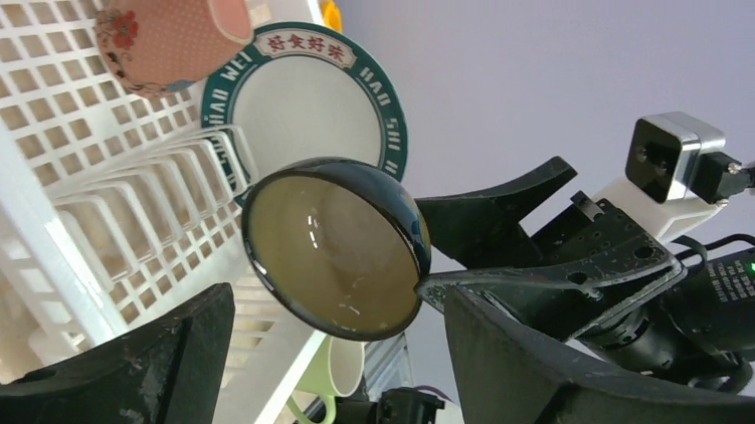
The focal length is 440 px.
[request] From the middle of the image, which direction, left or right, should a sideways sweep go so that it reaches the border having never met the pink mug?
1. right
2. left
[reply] 1
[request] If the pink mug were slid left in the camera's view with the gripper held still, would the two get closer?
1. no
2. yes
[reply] 1
